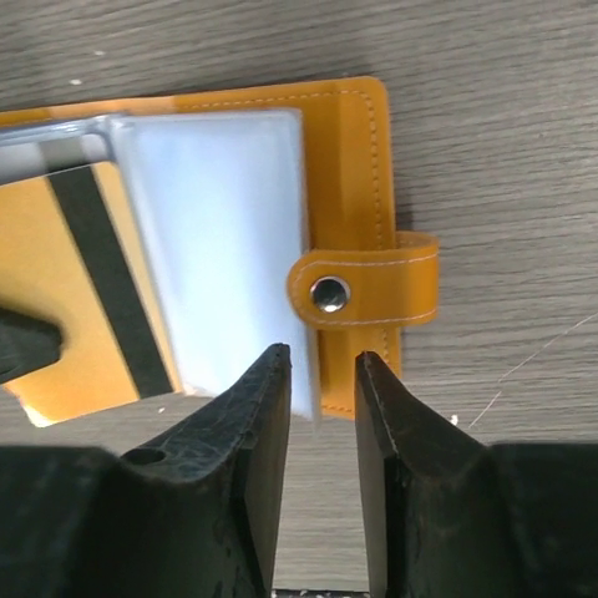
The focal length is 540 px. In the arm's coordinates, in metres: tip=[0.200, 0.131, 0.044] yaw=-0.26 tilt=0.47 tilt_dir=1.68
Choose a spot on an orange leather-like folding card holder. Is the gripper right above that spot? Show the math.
Orange leather-like folding card holder: at (349, 151)
Going straight down, the gripper lands at: (334, 327)
Error right in the picture ≈ 0.003 m
Error up in the picture ≈ 0.054 m
Picture right, in the arm's axes = (cos(yaw), sin(yaw)) = (cos(-0.26), sin(-0.26)) = (0.966, -0.257)
Picture up, in the arm's axes = (-sin(yaw), cos(yaw)) = (0.257, 0.966)
Move = error right × picture right + error up × picture up = 0.003 × (0.966, -0.257) + 0.054 × (0.257, 0.966) = (0.017, 0.051) m
New position = tip + move = (0.200, 0.131) + (0.017, 0.051) = (0.217, 0.182) m
Distance to move = √(0.017² + 0.051²) = 0.054 m
Lined up (within 0.02 m)? 0.054 ≥ 0.02, so no
